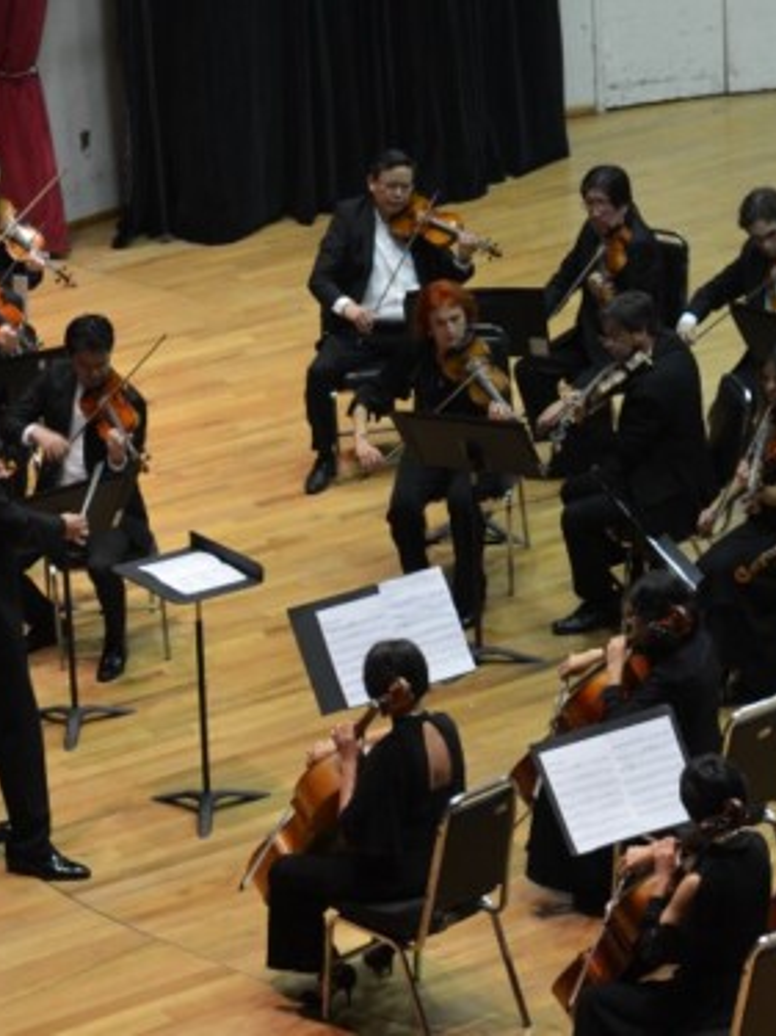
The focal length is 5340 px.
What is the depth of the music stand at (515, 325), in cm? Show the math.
Edge pixels: (475, 317), (549, 317)
True size ≈ 25.6 cm
Apparent size = 549 - 475 = 74 px
Depth = focal length * true size / apparent size = 5340 * 25.6 / 74 = 1847.4 cm
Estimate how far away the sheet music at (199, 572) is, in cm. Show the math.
Edge pixels: (139, 568), (247, 577)
True size ≈ 29.8 cm
Apparent size = sqrt((247 - 139)^2 + (577 - 568)^2) = 108 px
Depth = focal length * true size / apparent size = 5340 * 29.8 / 108 = 1473.4 cm
